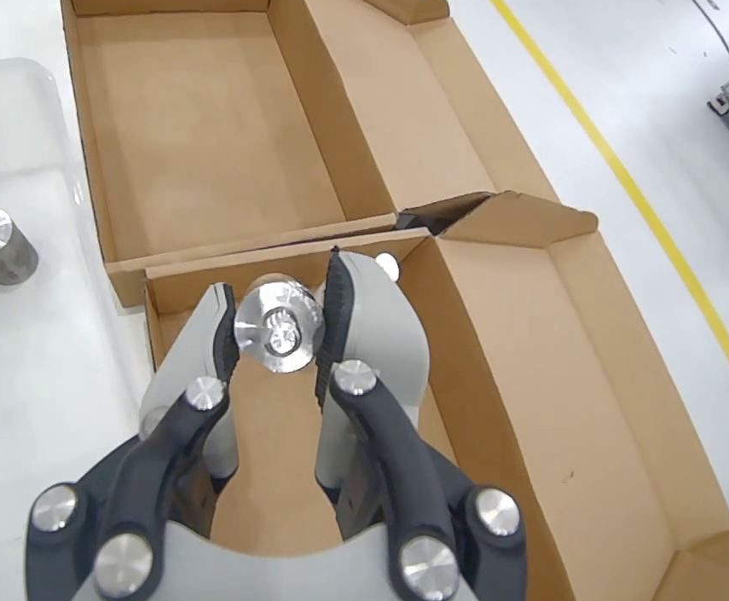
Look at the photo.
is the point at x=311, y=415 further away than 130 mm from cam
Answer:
yes
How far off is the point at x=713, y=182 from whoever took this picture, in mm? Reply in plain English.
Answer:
Somewhere near 2051 mm.
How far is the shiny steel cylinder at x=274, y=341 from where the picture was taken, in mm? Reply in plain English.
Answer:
Somewhere near 113 mm.
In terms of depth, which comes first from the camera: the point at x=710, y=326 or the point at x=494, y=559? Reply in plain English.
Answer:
The point at x=494, y=559, by the look of it.
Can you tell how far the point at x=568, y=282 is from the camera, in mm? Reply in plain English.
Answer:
Looks like 468 mm.
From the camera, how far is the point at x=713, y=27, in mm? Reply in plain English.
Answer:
Around 3054 mm.
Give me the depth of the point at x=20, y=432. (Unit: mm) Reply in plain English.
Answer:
Close to 238 mm.
